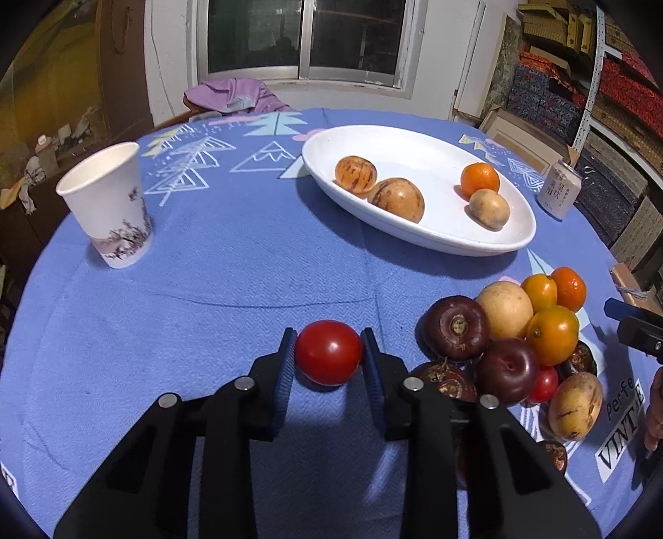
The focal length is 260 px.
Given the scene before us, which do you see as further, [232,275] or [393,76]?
[393,76]

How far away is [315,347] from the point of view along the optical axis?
4.11 inches

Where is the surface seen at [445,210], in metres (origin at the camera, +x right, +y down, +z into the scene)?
(0.118, -0.063, 0.230)

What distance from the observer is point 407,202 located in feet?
0.55

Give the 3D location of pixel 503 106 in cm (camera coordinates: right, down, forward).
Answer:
(112.1, -106.5, 106.6)

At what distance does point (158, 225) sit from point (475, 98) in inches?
66.97

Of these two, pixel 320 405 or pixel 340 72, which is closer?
pixel 320 405

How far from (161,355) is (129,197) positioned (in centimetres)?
11.0

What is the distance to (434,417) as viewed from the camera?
62 mm

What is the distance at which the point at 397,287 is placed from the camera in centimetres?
16.7

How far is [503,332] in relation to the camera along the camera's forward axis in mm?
128

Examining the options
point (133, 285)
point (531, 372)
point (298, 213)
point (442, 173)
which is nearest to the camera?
point (531, 372)

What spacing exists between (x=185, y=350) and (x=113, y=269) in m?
0.11

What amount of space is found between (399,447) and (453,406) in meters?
0.05

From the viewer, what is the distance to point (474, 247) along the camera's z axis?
0.15m

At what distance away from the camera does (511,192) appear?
24.0cm

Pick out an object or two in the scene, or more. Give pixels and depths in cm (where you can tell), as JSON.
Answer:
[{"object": "white oval plate", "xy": [419, 236], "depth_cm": 15.8}, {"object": "blue tablecloth", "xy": [232, 290], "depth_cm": 15.5}, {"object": "red tomato", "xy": [328, 351], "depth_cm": 10.3}, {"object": "drink can", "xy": [560, 189]}, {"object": "paper cup", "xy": [109, 207]}]

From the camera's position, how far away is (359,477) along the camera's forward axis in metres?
0.09
